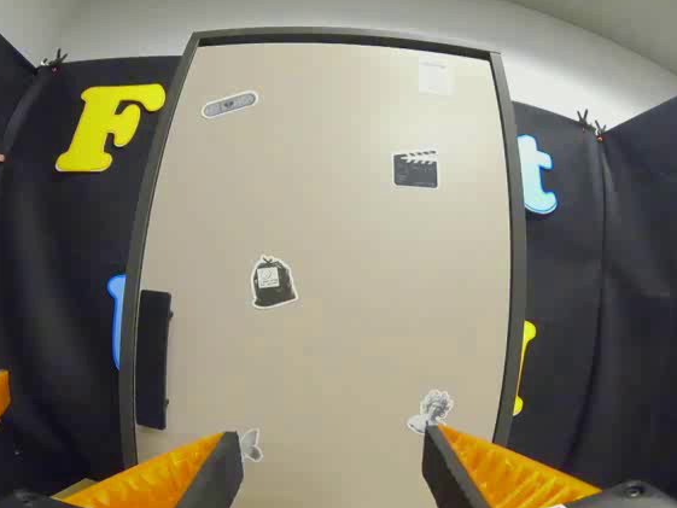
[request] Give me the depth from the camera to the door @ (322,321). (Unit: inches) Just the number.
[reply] 12.6
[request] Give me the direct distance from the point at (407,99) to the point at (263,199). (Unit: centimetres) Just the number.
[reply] 18.1
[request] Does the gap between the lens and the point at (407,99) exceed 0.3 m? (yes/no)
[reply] yes
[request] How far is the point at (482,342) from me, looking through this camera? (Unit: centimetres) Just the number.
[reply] 30.8
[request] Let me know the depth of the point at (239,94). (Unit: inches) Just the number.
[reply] 14.5
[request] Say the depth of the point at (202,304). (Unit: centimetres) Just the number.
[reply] 33.0
